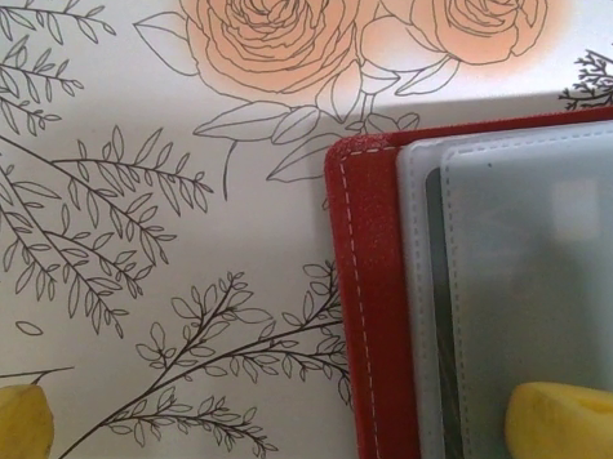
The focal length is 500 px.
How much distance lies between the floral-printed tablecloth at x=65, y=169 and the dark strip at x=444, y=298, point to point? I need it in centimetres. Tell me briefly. Just about 7.9cm.
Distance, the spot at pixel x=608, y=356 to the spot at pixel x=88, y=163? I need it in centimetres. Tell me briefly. 10.8cm or so.
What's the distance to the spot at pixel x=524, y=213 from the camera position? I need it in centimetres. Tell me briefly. Close to 9.1cm.
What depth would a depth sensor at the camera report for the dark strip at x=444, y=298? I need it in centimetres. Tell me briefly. 9.3cm.
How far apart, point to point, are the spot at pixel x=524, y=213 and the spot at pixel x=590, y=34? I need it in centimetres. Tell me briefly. About 4.2cm.
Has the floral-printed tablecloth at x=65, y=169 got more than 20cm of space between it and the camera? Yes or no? No.
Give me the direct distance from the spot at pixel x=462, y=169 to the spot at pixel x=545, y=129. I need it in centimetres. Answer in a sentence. I'd say 1.9cm.
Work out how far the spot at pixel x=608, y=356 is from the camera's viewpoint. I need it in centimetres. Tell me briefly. Depth: 9.6cm.
